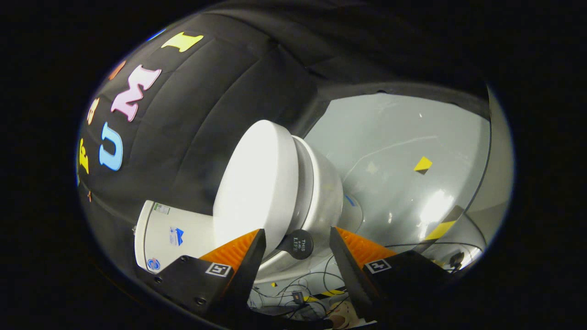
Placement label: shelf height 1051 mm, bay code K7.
**So how far away from us is pixel (329, 132) in this picture?**
723 mm

**How far into the scene is pixel (274, 102), counting from the camera?**
762 mm

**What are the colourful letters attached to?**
The colourful letters are on the black, fabric-like wall covering.

**Tell me the distance between the camera and the grey floor at (394, 151).**
417 mm

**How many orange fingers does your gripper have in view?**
Two orange fingers.

**I want to know how far the grey floor at (394, 151) is from pixel (237, 124).**
736 mm

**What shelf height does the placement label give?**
The label gives a shelf height of 1051 mm.

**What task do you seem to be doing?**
I seem to be reaching toward a white toilet-like fixture, perhaps to handle the small round black object in front of it.

